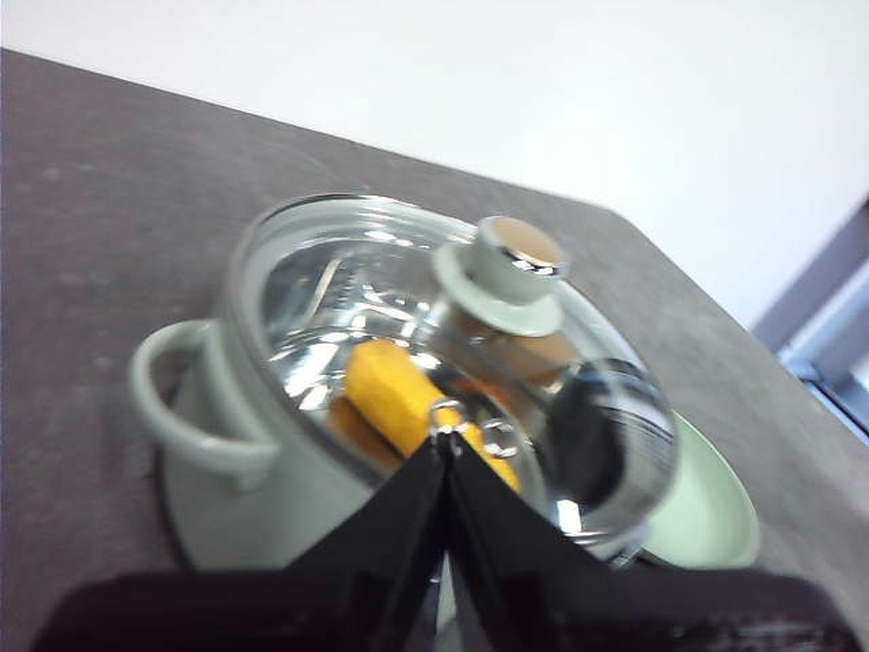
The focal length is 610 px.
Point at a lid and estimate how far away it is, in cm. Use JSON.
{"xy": [336, 272], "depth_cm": 36.4}
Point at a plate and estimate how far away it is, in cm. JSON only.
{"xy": [704, 526], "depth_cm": 49.4}
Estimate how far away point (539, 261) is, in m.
0.27
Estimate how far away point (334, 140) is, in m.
0.78
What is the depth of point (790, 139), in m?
1.21
